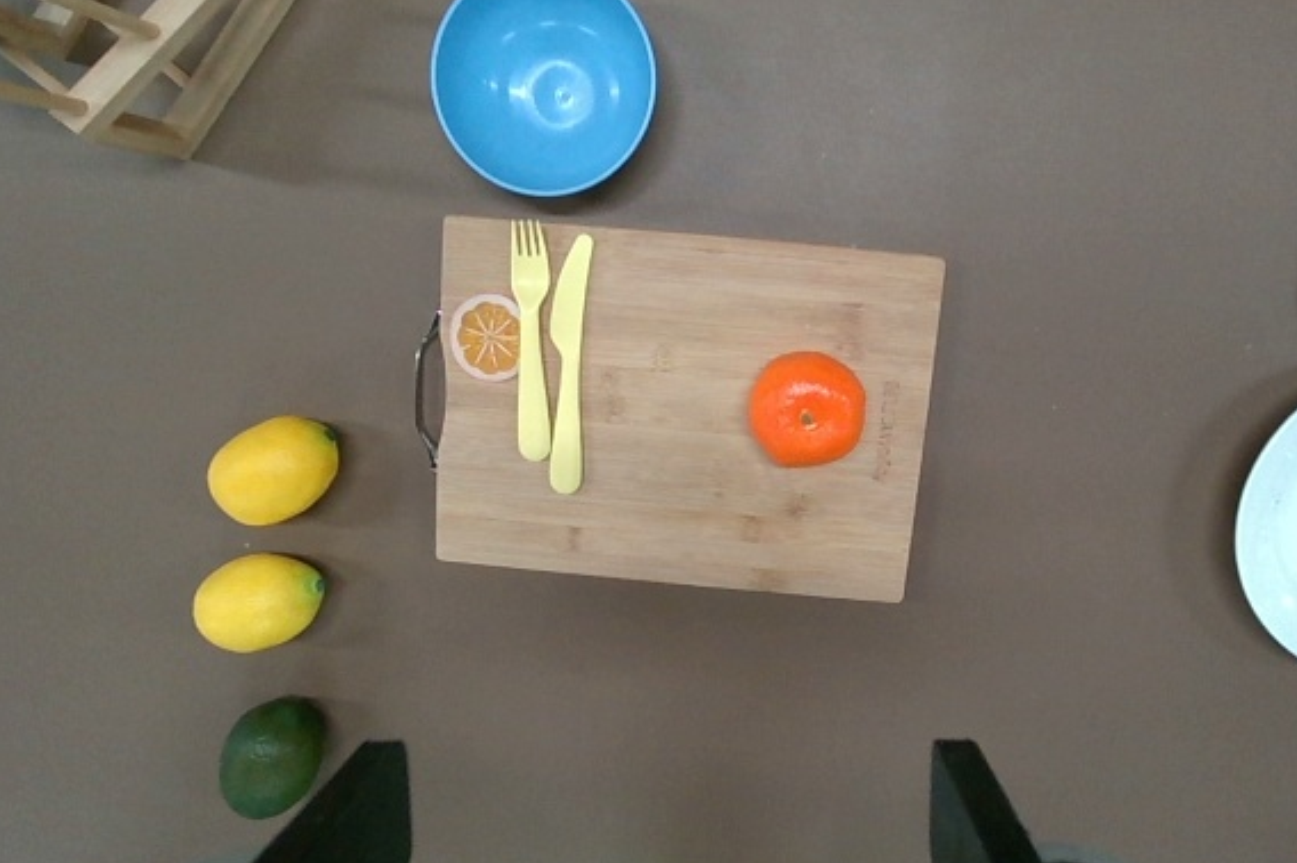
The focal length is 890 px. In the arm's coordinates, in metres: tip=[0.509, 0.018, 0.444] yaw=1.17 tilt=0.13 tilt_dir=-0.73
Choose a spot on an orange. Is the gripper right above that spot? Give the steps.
Orange: pixel (804, 409)
Spot straight below the gripper: (741, 380)
Offset right in the picture ≈ 0.039 m
Offset up in the picture ≈ -0.010 m
Picture right, in the arm's axes = (cos(yaw), sin(yaw)) = (cos(1.17), sin(1.17)) = (0.390, 0.921)
Picture up, in the arm's axes = (-sin(yaw), cos(yaw)) = (-0.921, 0.390)
Move = offset right × picture right + offset up × picture up = 0.039 × (0.390, 0.921) + (-0.010) × (-0.921, 0.390) = (0.024, 0.032) m
Target = tip + move = (0.509, 0.018) + (0.024, 0.032) = (0.533, 0.050) m
Length of the move = √(0.024² + 0.032²) = 0.040 m
Lined up (within 0.02 m)? 0.040 ≥ 0.02, so no
